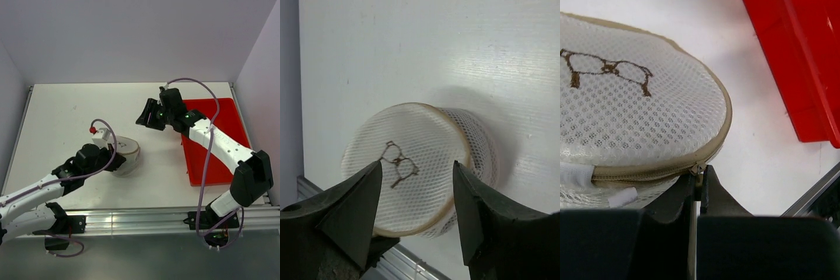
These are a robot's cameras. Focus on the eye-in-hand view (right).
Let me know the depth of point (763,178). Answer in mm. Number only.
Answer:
352
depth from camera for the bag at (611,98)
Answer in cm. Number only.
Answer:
13.7
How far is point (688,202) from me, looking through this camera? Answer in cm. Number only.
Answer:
8.5
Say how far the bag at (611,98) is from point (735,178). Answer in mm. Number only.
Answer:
229
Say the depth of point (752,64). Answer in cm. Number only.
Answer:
37.2
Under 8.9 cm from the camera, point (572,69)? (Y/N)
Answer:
N
